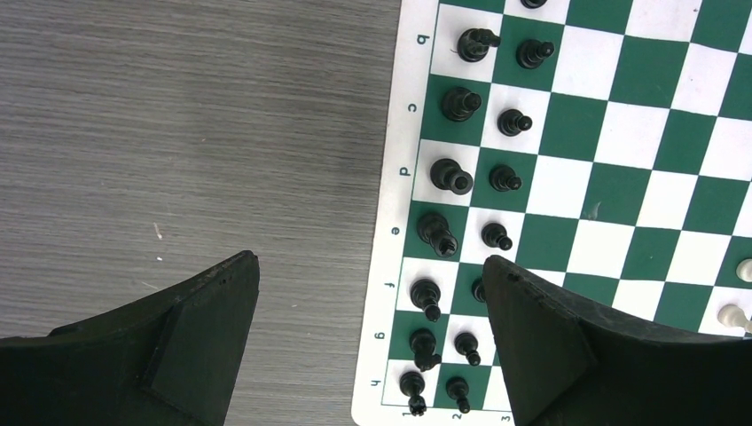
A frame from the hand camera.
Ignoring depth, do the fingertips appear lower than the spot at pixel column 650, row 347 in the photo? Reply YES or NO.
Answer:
NO.
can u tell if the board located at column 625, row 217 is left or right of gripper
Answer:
Right, that's it.
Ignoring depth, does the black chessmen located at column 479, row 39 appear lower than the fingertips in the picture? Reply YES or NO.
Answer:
NO.
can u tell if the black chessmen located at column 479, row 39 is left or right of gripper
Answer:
Right, that's it.
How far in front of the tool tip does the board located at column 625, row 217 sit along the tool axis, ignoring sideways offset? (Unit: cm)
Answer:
About 7.6 cm.
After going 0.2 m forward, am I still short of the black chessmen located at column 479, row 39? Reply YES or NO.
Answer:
NO.
